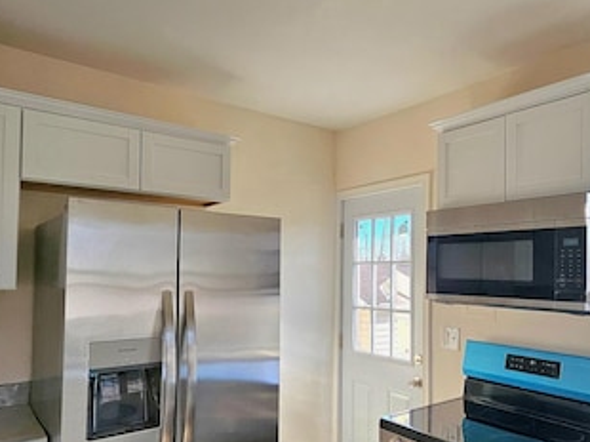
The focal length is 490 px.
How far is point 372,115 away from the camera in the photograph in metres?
3.22

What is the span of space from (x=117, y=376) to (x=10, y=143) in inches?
42.6

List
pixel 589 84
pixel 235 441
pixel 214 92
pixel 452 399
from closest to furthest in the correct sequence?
pixel 589 84
pixel 235 441
pixel 452 399
pixel 214 92

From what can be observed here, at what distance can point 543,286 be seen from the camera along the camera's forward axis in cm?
168

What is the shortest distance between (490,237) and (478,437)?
0.81 meters

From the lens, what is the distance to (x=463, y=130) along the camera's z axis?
221cm

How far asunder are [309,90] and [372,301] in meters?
1.39

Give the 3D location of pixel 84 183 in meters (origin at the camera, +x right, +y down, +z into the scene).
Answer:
(-0.90, -0.15, 2.43)

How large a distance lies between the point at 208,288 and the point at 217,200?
753 millimetres

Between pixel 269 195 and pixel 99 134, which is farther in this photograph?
pixel 269 195

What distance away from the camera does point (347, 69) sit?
255cm

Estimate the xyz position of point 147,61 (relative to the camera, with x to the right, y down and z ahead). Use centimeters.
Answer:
(-68, -77, 268)

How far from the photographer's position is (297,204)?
3.42 m

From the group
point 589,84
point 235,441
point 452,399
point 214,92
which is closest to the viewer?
point 589,84

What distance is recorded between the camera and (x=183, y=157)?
268cm

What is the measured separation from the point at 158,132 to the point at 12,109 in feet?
1.91

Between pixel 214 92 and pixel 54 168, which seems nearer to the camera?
pixel 54 168

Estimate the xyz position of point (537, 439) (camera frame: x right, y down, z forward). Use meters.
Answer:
(0.92, 0.83, 1.65)

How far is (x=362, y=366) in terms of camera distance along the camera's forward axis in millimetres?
3214

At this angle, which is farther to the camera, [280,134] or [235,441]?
[280,134]

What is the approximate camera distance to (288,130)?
343 cm

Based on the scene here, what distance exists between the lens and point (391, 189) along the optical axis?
3.09m

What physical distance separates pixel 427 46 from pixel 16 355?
237cm
